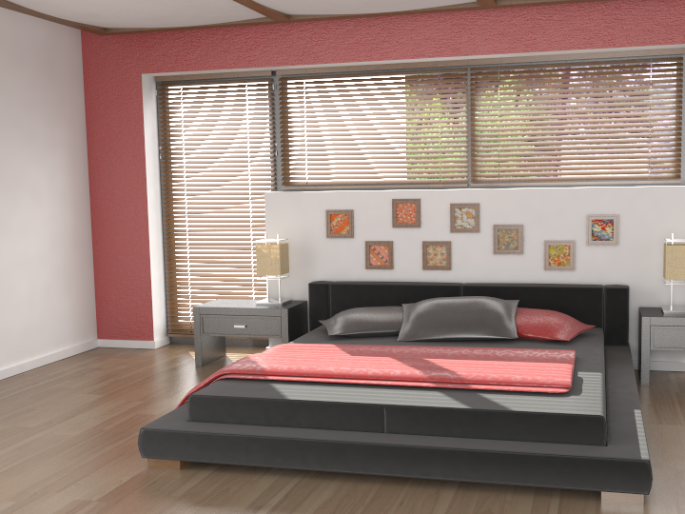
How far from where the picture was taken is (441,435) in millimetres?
3541

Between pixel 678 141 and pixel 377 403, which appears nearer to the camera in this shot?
pixel 377 403

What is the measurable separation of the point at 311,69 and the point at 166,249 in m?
1.83

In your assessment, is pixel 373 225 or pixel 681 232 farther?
pixel 373 225

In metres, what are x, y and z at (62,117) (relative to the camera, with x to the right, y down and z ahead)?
(-2.07, -1.03, 6.35)

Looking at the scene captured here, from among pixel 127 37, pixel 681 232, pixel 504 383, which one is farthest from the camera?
pixel 127 37

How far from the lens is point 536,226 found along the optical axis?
5595 mm

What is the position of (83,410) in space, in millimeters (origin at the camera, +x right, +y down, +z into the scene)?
(-1469, 872, 4836)

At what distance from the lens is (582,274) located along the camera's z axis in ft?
18.1

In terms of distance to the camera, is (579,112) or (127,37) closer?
(579,112)

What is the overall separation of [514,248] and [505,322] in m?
0.83

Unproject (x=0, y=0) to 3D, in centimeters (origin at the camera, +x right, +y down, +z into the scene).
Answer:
(-202, -152, 512)

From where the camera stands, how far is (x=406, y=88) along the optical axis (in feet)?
19.8

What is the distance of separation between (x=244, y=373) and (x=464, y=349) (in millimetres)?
1204

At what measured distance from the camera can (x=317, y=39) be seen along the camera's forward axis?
6.03 meters

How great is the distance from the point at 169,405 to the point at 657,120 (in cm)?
363

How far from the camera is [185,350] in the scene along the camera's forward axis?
6518 millimetres

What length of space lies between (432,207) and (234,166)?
1.64 meters

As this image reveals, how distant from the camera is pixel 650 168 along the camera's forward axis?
567cm

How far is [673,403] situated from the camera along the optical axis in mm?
4637

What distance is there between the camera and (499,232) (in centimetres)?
567

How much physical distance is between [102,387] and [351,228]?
197cm

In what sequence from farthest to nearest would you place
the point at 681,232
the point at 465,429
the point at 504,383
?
the point at 681,232 > the point at 504,383 > the point at 465,429
